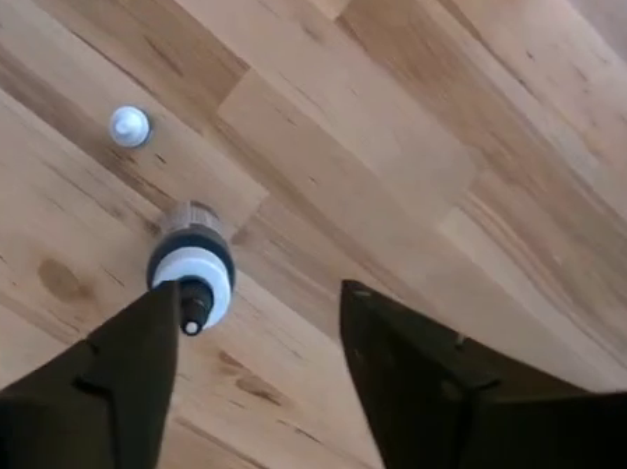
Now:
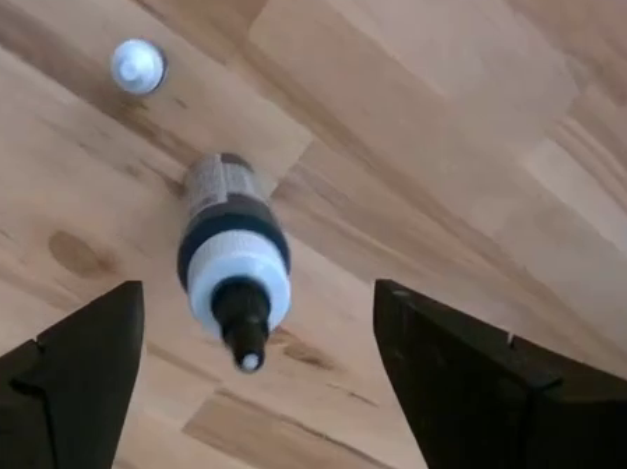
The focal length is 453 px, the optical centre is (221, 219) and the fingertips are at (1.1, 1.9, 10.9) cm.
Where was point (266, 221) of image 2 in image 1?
[219, 244]
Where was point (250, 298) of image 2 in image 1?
[198, 288]
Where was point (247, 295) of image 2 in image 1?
[197, 286]
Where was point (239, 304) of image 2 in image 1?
[191, 291]
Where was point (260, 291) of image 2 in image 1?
[207, 288]
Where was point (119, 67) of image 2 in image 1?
[115, 125]
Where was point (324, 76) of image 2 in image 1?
[278, 147]
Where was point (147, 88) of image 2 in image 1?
[134, 142]
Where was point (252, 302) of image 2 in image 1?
[199, 291]
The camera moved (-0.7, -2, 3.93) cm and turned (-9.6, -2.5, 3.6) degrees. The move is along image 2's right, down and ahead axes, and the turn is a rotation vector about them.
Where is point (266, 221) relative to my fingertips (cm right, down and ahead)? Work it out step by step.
Match in image 1: (219, 244)
Lens distortion: small
With the camera's turn undone = (219, 244) rotated by (9.6, 2.5, -3.6) degrees = (238, 167)
Shift in y = 167 - 221 = -54 px
Pixels from centre = 167 - 219 = -52 px
Depth = (focal length * move down - pixels from centre * move ahead) / shift = (453 * (-2) - (-52) * 3.93) / (-54) = (-906 - (-204.36)) / (-54) = -701.64 / (-54) = 13.0 cm
Right of the camera = (x - centre x) * depth / focal length = (266 - 221) * 13.0 / 453 = 1.3 cm
Down from the camera = (y - centre y) * depth / focal length = (221 - 219) * 13.0 / 453 = 0.1 cm
From the fingertips = (right, down, depth) - fingertips = (1.3, 0.1, 13.0) - (1.1, 1.9, 10.9) = (0.2, -1.8, 2.1) cm
If I closed now, would that point be between the fingertips? no
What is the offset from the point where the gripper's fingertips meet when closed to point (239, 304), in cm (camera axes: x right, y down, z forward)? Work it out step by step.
Match in image 1: (191, 291)
Lens distortion: small
With the camera's turn undone = (191, 291) rotated by (9.6, 2.5, -3.6) degrees = (213, 216)
Shift in y = 216 - 304 = -88 px
Pixels from centre = 216 - 219 = -3 px
Depth = (focal length * move down - pixels from centre * move ahead) / shift = (453 * (-2) - (-3) * 3.93) / (-88) = (-906 - (-11.79)) / (-88) = -894.21 / (-88) = 10.2 cm
Right of the camera = (x - centre x) * depth / focal length = (239 - 221) * 10.2 / 453 = 0.4 cm
Down from the camera = (y - centre y) * depth / focal length = (304 - 219) * 10.2 / 453 = 1.9 cm
From the fingertips = (right, down, depth) - fingertips = (0.4, 1.9, 10.2) - (1.1, 1.9, 10.9) = (-0.7, 0.0, -0.7) cm
If I closed now, would that point be between the fingertips? yes
